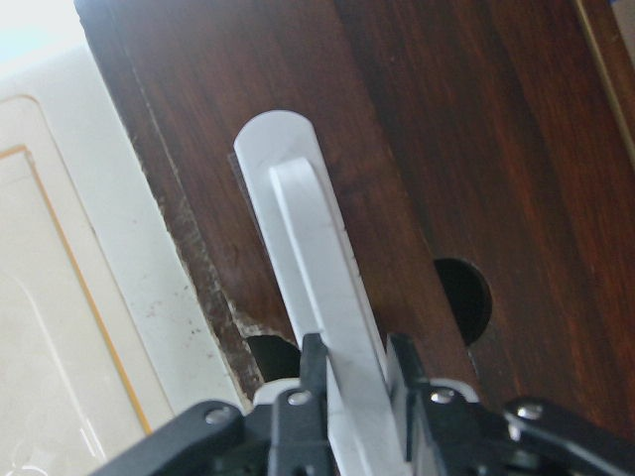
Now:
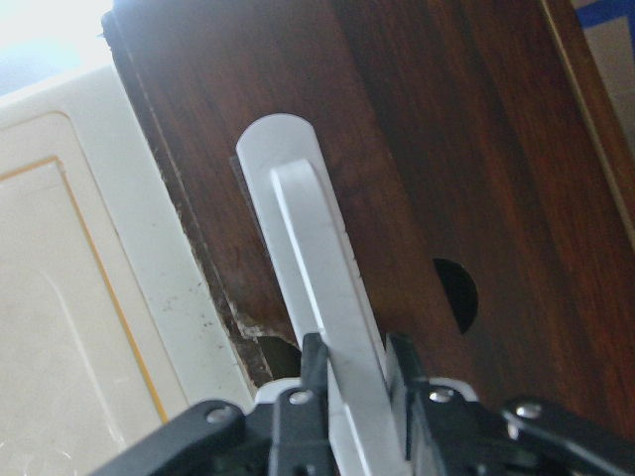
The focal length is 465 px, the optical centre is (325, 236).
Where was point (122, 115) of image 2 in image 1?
[97, 100]
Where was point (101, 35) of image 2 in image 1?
[72, 9]
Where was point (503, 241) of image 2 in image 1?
[520, 238]
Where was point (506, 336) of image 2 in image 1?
[522, 342]
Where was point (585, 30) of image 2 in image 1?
[614, 3]
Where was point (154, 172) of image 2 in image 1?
[134, 163]
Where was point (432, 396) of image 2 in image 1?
on the gripper
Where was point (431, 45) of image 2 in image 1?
[441, 19]
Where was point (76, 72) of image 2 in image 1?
[45, 52]
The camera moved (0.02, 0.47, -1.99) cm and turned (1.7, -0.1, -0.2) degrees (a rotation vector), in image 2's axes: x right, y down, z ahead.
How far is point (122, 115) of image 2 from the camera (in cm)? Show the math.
Match in image 1: (97, 100)
Lens distortion: small
Corrected for the turn = (97, 100) rotated by (-1.7, 0.1, 0.2) degrees = (100, 114)
Disparity in x = 100 − 122 = -22 px
Pixels from centre = 100 − 325 = -225 px
Depth = (focal length × move right − pixels from centre × move ahead) / disparity = (465 × 0.02 − (-225) × (-1.99)) / (-22) = (9.3 − 447.75) / (-22) = -438.45 / (-22) = 19.9 cm
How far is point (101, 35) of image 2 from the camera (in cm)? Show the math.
Match in image 1: (72, 9)
Lens distortion: small
Corrected for the turn = (72, 9) rotated by (-1.7, 0.1, 0.2) degrees = (77, 25)
Disparity in x = 77 − 101 = -24 px
Pixels from centre = 77 − 325 = -248 px
Depth = (focal length × move right − pixels from centre × move ahead) / disparity = (465 × 0.02 − (-248) × (-1.99)) / (-24) = (9.3 − 493.52) / (-24) = -484.22 / (-24) = 20.2 cm
